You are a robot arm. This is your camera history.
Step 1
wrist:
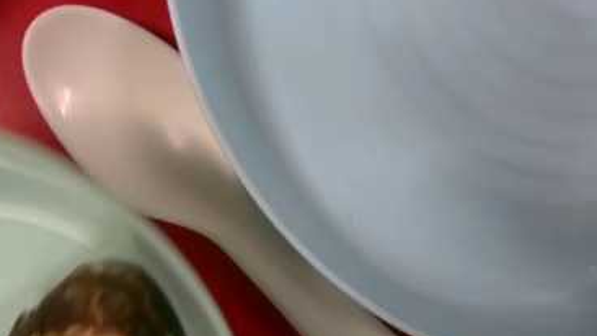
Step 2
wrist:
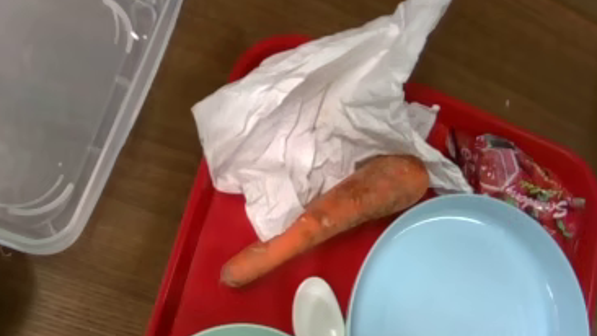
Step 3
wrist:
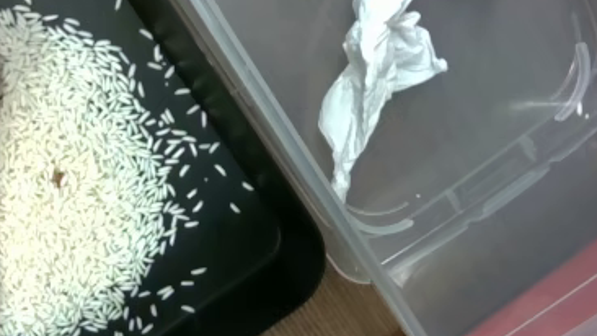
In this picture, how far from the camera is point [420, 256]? 274 mm.
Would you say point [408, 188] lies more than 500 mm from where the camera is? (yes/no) No.
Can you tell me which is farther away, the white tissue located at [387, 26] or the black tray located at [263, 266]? The black tray.
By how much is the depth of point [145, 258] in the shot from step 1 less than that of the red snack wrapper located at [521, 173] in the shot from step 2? 290 mm.
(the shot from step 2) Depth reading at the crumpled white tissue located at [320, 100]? 334 mm.
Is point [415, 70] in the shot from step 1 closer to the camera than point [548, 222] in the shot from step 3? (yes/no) Yes.
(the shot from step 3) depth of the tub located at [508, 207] 284 mm.
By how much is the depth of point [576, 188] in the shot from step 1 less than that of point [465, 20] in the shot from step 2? 300 mm.
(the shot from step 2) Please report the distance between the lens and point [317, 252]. 343 mm.
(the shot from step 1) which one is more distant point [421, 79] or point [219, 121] Point [421, 79].
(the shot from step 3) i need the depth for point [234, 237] 250 mm.
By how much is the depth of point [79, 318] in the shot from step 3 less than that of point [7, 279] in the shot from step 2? 43 mm.
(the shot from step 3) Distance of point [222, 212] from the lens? 247 mm.
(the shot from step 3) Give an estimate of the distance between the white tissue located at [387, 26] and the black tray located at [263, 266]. 122 mm.
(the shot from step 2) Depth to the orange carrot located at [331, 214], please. 322 mm.
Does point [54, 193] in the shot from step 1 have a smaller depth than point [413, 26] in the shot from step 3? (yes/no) Yes.
